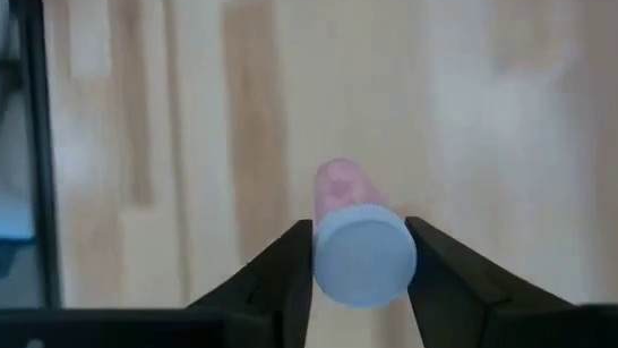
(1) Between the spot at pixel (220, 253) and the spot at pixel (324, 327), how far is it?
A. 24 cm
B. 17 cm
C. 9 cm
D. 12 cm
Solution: C
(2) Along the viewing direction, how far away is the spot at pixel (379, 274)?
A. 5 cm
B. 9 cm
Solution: B
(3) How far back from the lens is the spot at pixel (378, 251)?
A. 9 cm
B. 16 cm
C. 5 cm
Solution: A
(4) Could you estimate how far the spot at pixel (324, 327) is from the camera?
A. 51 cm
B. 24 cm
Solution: B
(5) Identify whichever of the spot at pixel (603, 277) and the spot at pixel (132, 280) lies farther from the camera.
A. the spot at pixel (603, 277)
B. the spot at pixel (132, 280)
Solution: B
